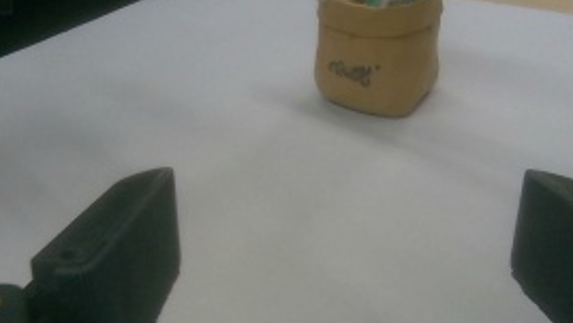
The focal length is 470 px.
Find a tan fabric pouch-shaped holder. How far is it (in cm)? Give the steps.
Location: (377, 48)
Edge pixels: (319, 41), (436, 49)
Size in the image = √((436 − 319)² + (49 − 41)²) = 117 px
Physical size ≈ 7.5 cm
Depth = focal length × physical size ÷ size in the image = 470 × 7.5 ÷ 117 = 30.1 cm
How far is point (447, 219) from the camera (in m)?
0.23
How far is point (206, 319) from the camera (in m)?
0.21
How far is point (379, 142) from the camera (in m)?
0.29
